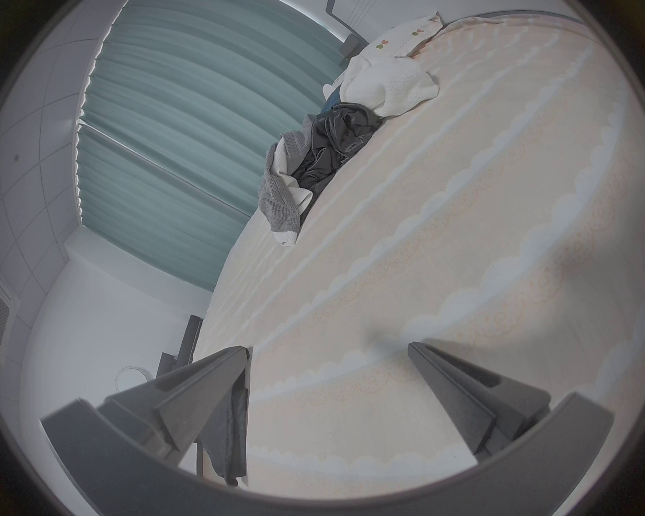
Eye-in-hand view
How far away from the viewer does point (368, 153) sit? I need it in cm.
Around 25.7 cm.
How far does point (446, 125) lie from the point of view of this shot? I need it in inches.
Around 5.6 in.
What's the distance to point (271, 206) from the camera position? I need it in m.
Around 0.339 m.
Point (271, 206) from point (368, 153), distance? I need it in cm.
Around 20.4 cm.
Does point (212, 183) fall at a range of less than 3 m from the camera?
Yes.
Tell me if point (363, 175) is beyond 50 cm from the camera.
No.
